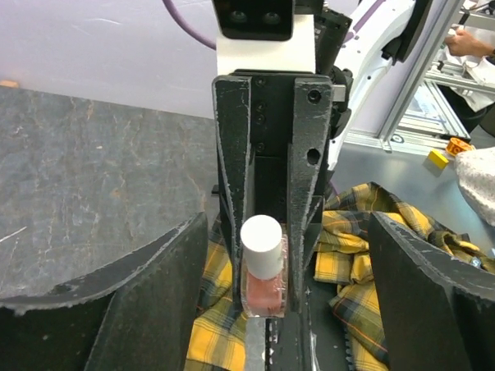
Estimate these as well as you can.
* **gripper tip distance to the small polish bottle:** 2 cm
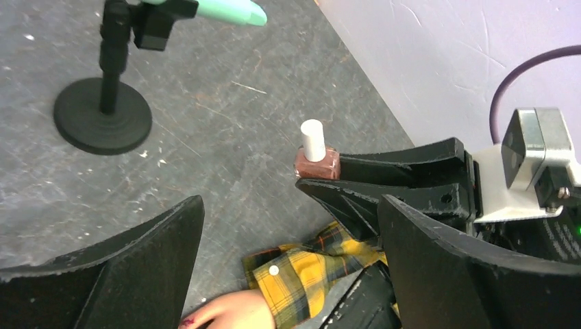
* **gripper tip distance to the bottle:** 8 cm
